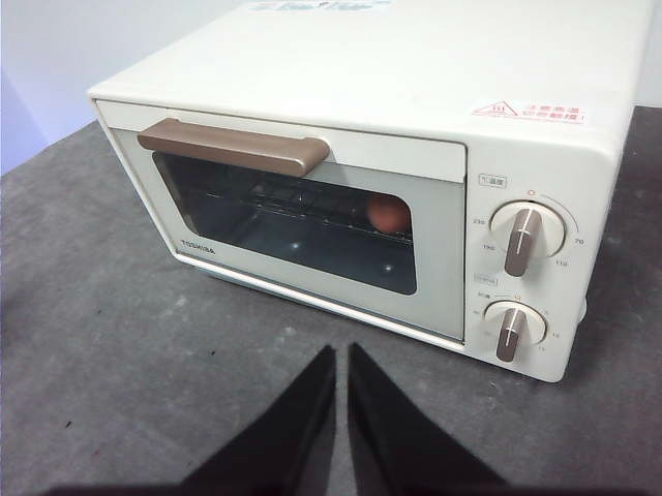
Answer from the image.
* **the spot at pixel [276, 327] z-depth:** 16 inches
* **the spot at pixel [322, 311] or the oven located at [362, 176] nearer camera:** the oven located at [362, 176]
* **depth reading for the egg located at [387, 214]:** 12 inches
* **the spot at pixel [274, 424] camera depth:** 3 inches
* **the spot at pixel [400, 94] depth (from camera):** 10 inches
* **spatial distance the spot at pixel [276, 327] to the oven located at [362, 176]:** 8 inches
